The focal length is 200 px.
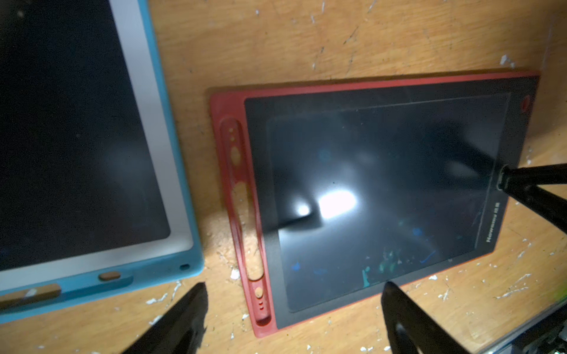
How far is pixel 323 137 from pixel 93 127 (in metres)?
0.102

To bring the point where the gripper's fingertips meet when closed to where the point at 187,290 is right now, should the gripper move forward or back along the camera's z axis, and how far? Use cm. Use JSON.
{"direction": "forward", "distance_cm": 1.9}

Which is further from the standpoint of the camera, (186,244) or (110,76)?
(186,244)

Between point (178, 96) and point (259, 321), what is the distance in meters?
0.135

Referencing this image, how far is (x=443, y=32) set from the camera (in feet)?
0.370

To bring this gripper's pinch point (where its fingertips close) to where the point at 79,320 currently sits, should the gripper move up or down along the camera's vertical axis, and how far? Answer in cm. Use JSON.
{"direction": "down", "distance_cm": 1.8}

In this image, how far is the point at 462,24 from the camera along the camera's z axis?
0.377ft

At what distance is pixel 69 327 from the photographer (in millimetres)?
101

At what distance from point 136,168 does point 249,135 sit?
0.051 m

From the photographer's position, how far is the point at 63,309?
98mm

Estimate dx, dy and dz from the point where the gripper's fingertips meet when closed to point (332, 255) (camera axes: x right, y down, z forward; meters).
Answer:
(0.029, -0.002, 0.038)

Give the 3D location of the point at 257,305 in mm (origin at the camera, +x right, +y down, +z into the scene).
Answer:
(-20, 77, 129)

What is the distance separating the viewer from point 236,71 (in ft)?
0.294

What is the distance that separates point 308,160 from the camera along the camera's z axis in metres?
0.110

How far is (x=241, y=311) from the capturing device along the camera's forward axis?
128mm

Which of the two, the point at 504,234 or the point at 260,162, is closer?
the point at 260,162

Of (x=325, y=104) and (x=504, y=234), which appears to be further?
(x=504, y=234)

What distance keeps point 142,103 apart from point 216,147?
1.29 inches

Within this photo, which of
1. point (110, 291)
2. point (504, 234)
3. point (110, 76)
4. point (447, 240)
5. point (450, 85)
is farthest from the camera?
point (504, 234)

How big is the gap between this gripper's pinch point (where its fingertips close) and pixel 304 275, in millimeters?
38

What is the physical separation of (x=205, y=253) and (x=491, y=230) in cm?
23.3

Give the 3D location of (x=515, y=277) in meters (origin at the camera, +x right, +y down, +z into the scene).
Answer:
(0.250, 0.103, 0.218)

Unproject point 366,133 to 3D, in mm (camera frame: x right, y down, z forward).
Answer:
(44, -24, 114)

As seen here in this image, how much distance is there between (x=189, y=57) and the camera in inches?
3.29

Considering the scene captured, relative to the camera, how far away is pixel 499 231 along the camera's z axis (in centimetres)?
17.8

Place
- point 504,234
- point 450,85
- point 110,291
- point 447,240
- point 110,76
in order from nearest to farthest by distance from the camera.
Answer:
point 110,76 < point 110,291 < point 450,85 < point 447,240 < point 504,234

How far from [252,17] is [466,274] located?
0.260 m
